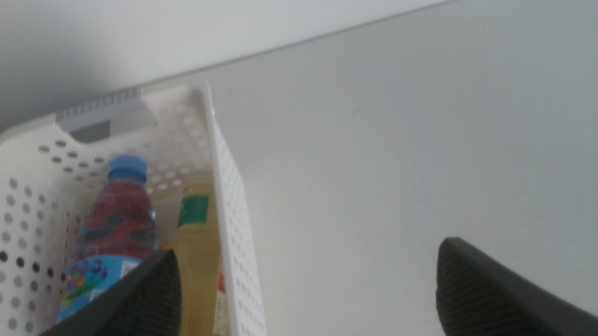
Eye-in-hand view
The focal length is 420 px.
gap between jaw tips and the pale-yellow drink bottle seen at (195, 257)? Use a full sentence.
From the end effector fingertips to the pale-yellow drink bottle seen at (195, 257) it is 9.3 in.
